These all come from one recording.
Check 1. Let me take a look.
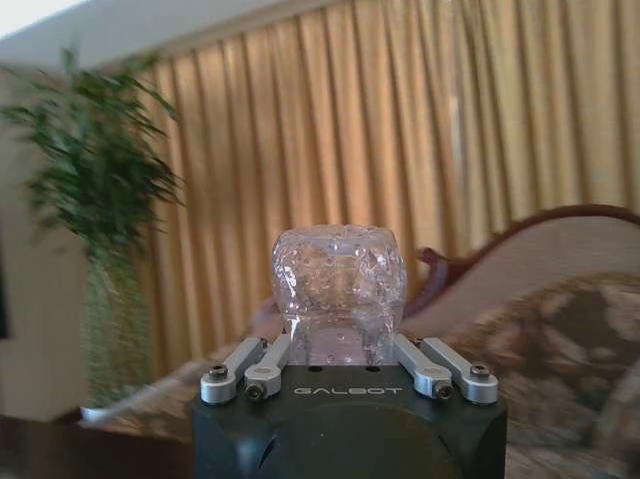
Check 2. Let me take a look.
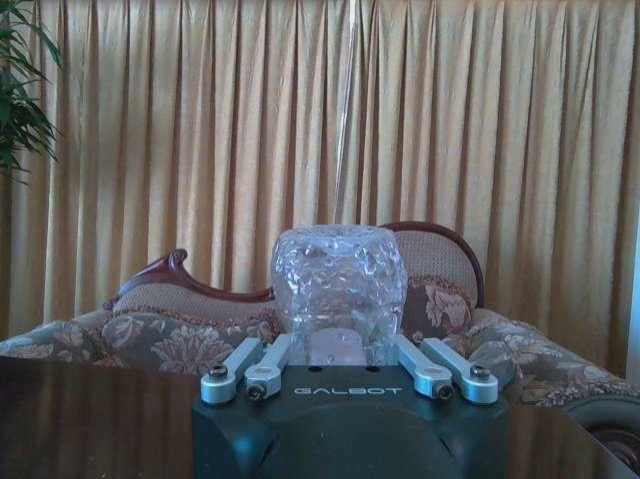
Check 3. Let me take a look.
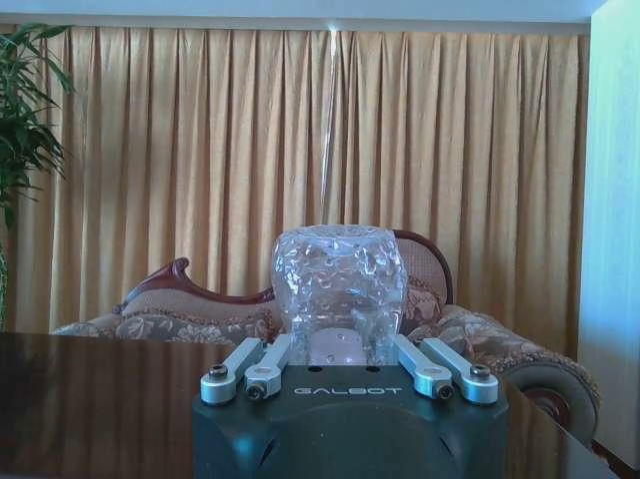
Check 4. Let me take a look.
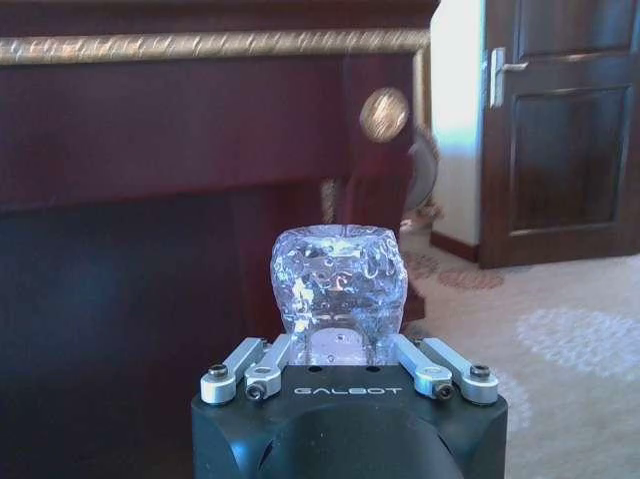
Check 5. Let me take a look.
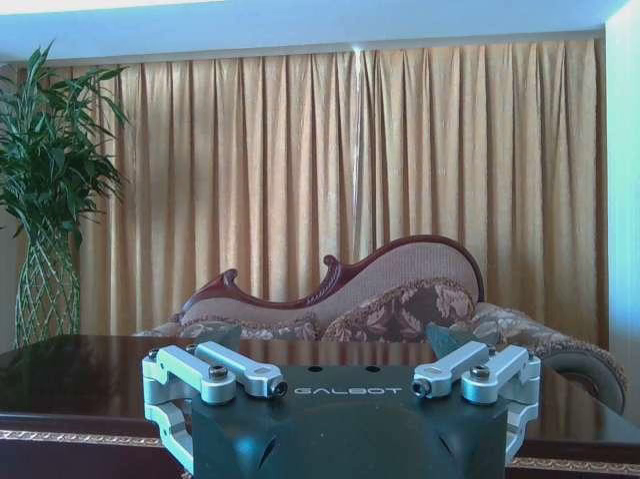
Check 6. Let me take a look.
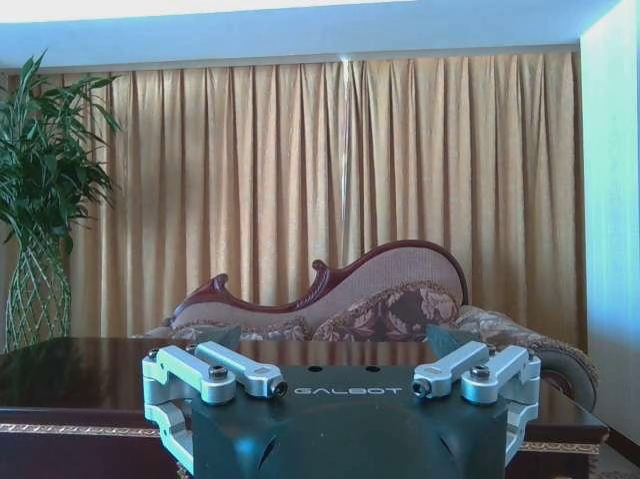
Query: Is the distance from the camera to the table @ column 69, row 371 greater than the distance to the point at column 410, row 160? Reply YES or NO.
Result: NO
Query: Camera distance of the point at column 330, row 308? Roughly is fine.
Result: 7ft
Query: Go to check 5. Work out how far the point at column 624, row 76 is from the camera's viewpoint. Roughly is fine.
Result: 7ft
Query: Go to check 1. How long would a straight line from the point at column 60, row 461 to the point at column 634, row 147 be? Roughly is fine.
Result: 7ft
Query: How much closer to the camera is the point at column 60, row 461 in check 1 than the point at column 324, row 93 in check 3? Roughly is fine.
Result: 6ft
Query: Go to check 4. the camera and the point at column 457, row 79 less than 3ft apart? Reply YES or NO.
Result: NO
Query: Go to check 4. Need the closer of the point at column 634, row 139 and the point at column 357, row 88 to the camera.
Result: The point at column 357, row 88
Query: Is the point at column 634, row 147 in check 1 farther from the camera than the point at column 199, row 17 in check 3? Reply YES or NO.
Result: NO
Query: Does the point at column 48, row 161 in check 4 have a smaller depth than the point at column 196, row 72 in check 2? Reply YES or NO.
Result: YES
